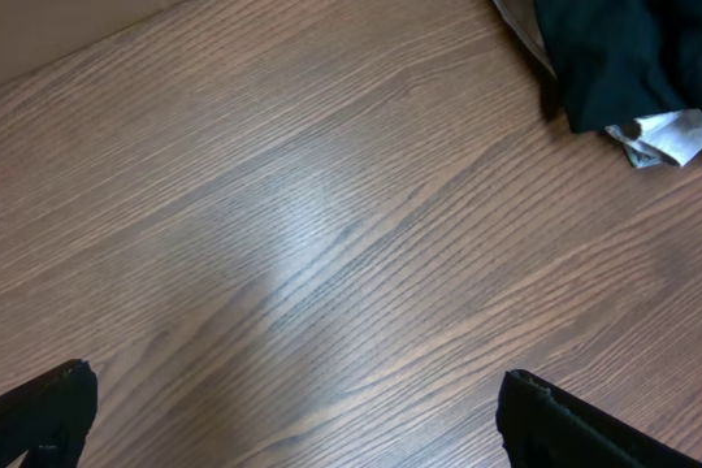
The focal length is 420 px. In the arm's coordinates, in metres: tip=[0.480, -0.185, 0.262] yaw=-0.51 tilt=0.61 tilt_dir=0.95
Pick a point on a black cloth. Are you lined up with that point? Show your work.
Black cloth: at (629, 47)
Where the gripper would land, going straight down: (273, 322)
Error right in the image ~ 0.271 m
Error up in the image ~ 0.216 m
Image right, in the arm's axes = (cos(yaw), sin(yaw)) = (cos(-0.51), sin(-0.51)) = (0.873, -0.488)
Image up, in the arm's axes = (-sin(yaw), cos(yaw)) = (0.488, 0.873)
Move = error right * image right + error up * image up = 0.271 * (0.873, -0.488) + 0.216 * (0.488, 0.873) = (0.342, 0.056) m
Goal = tip + move = (0.480, -0.185) + (0.342, 0.056) = (0.822, -0.129) m
Length of the move = sqrt(0.342**2 + 0.056**2) = 0.347 m
Lined up (within 0.02 m)? 0.347 >= 0.02, so no
